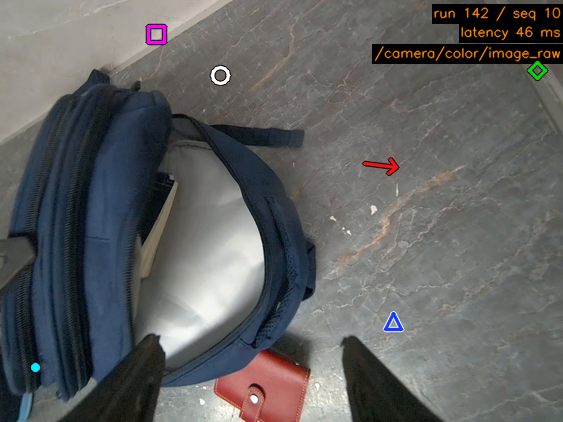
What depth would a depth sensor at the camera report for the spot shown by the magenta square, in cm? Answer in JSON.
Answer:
{"result_cm": 42.0}
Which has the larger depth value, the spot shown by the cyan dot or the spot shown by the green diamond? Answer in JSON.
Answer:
{"result": "spot shown by the green diamond"}
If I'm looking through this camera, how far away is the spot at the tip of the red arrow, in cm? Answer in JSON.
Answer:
{"result_cm": 30.4}
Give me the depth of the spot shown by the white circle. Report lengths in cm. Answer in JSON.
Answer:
{"result_cm": 37.9}
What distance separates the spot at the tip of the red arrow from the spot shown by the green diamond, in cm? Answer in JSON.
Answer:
{"result_cm": 17.0}
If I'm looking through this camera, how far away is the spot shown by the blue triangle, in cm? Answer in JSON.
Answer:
{"result_cm": 28.2}
